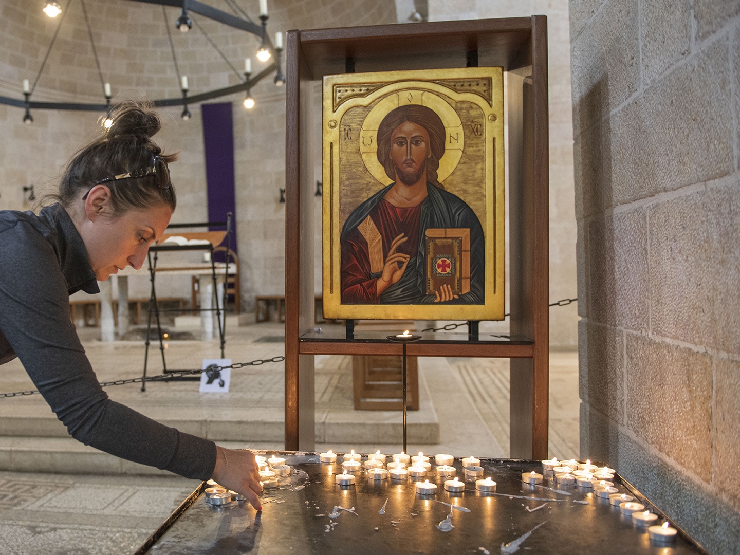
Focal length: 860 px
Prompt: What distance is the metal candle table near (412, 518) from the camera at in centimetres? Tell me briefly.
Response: Around 131 cm.

